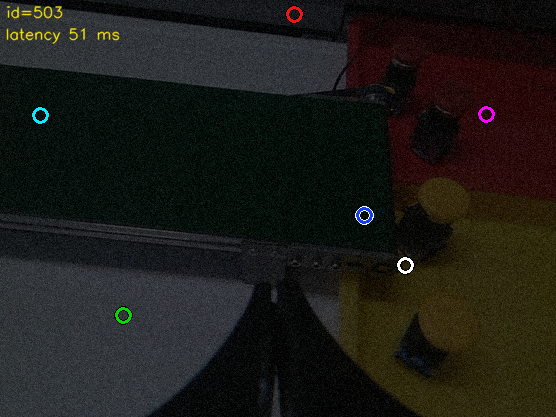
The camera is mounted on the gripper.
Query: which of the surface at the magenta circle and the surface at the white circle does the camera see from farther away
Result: That's the surface at the magenta circle.
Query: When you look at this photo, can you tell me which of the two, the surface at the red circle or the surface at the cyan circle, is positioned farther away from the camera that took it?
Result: It would be the surface at the red circle.
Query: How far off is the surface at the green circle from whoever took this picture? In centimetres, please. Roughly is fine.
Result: Estimated at 33 centimetres.
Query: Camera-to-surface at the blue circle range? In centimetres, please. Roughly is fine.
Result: The surface at the blue circle sits about 31 centimetres away.
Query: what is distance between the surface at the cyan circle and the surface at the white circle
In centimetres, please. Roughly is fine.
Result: It comes to 33 centimetres.
